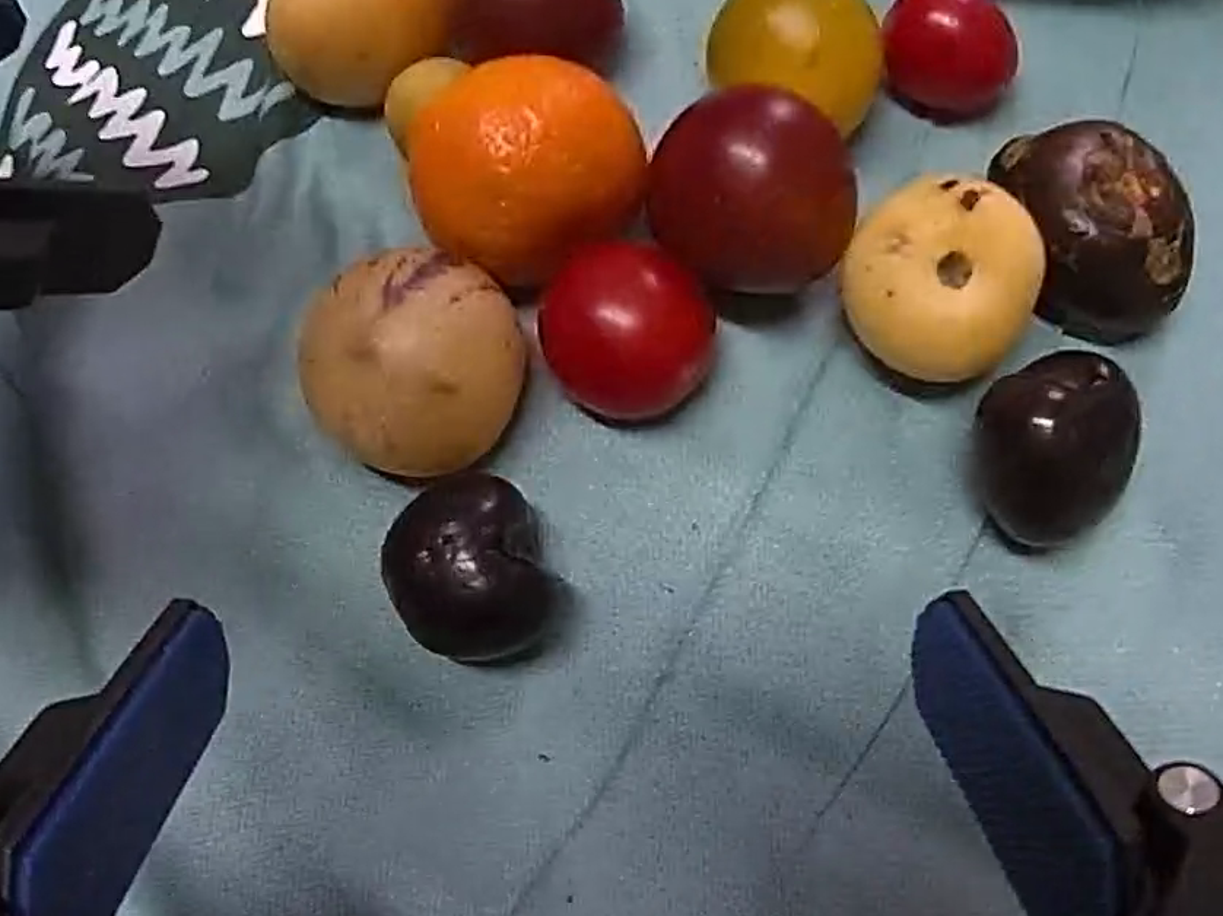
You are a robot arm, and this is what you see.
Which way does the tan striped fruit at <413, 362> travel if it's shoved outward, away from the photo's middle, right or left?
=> left
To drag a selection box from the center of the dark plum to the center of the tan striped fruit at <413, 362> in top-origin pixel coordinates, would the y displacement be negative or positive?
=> negative
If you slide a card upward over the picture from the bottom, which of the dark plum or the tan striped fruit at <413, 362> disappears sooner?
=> the dark plum
